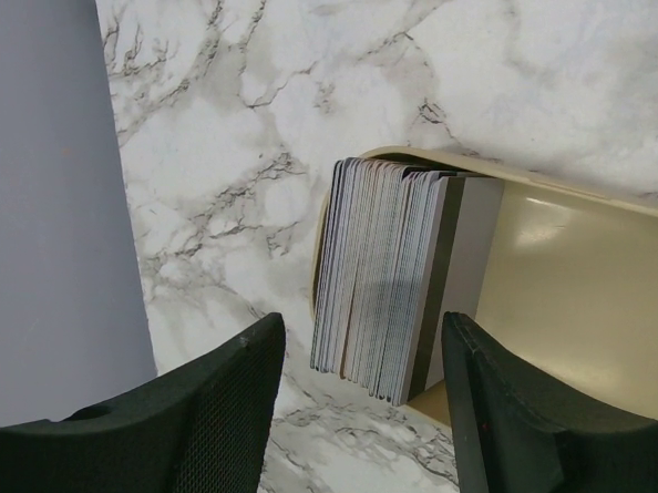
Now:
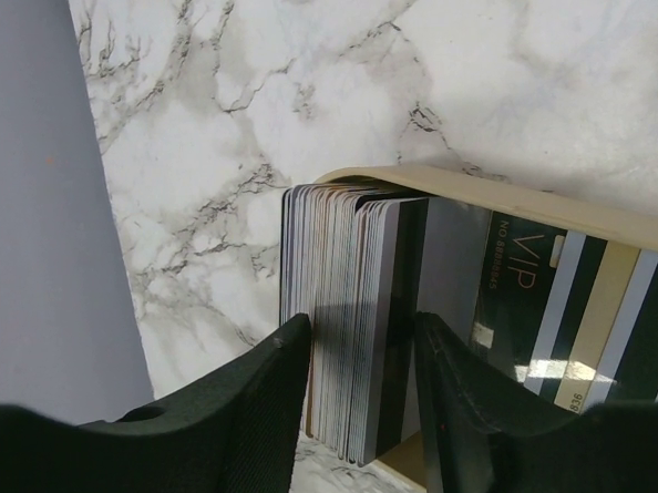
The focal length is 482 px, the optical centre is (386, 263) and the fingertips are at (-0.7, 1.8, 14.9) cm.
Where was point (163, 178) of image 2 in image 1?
[182, 168]
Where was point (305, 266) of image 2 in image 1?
[350, 233]
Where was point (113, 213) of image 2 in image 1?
[128, 202]
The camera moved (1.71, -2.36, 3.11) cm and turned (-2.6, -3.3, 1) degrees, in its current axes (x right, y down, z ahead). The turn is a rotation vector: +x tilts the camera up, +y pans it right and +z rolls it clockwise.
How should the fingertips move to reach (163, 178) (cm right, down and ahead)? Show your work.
Match in image 1: (182, 168)
Lens distortion: small
Corrected for the turn = (182, 168) rotated by (2.6, 3.3, -1) degrees = (210, 151)
Disparity in x = 210 - 163 = 47 px
Pixels from centre = 210 - 386 = -176 px
Depth = (focal length · move right - pixels from centre · move ahead) / disparity = (482 · 1.71 - (-176) · 3.11) / 47 = (824.22 - (-547.36)) / 47 = 1371.58 / 47 = 29.2 cm
Right of the camera = (x - centre x) · depth / focal length = (163 - 386) · 29.2 / 482 = -13.5 cm
Down from the camera = (y - centre y) · depth / focal length = (178 - 263) · 29.2 / 482 = -5.1 cm
Offset = (right, down, depth) - fingertips = (-13.5, -5.1, 29.2) - (-0.7, 1.8, 14.9) = (-12.8, -6.9, 14.3) cm
Between the fingers? no
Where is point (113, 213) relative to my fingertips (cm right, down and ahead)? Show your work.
Match in image 1: (128, 202)
Lens distortion: small
Corrected for the turn = (128, 202) rotated by (2.6, 3.3, -1) degrees = (160, 186)
Disparity in x = 160 - 113 = 47 px
Pixels from centre = 160 - 386 = -226 px
Depth = (focal length · move right - pixels from centre · move ahead) / disparity = (482 · 1.71 - (-226) · 3.11) / 47 = (824.22 - (-702.86)) / 47 = 1527.08 / 47 = 32.5 cm
Right of the camera ≈ -18.6 cm
Down from the camera ≈ -3.4 cm
Offset = (right, down, depth) - fingertips = (-18.6, -3.4, 32.5) - (-0.7, 1.8, 14.9) = (-17.9, -5.2, 17.6) cm
Between the fingers? no
